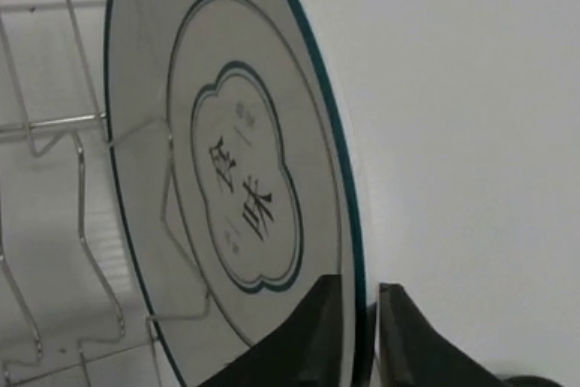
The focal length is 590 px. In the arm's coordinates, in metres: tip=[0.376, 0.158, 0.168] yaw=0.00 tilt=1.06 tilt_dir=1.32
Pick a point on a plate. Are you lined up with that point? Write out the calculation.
Plate: pixel (233, 173)
Where the gripper would land if lowered straight down: (355, 295)
Offset right in the picture ≈ -0.019 m
Offset up in the picture ≈ 0.041 m
Picture right, in the arm's axes = (cos(yaw), sin(yaw)) = (cos(0.00), sin(0.00)) = (1.000, 0.000)
Picture up, in the arm's axes = (-sin(yaw), cos(yaw)) = (0.000, 1.000)
Move = offset right × picture right + offset up × picture up = -0.019 × (1.000, 0.000) + 0.041 × (0.000, 1.000) = (-0.019, 0.041) m
Target = tip + move = (0.376, 0.158) + (-0.019, 0.041) = (0.357, 0.199) m
Distance to move = √((-0.019)² + 0.041²) = 0.045 m
Lined up (within 0.02 m)? 0.045 ≥ 0.02, so no
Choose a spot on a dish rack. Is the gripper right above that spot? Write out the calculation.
Dish rack: pixel (6, 288)
Where the gripper would land if lowered straight down: (355, 295)
Offset right in the picture ≈ -0.098 m
Offset up in the picture ≈ 0.004 m
Picture right, in the arm's axes = (cos(yaw), sin(yaw)) = (cos(0.00), sin(0.00)) = (1.000, 0.000)
Picture up, in the arm's axes = (-sin(yaw), cos(yaw)) = (0.000, 1.000)
Move = offset right × picture right + offset up × picture up = -0.098 × (1.000, 0.000) + 0.004 × (0.000, 1.000) = (-0.098, 0.004) m
Target = tip + move = (0.376, 0.158) + (-0.098, 0.004) = (0.278, 0.162) m
Distance to move = √((-0.098)² + 0.004²) = 0.098 m
Lined up (within 0.02 m)? 0.098 ≥ 0.02, so no
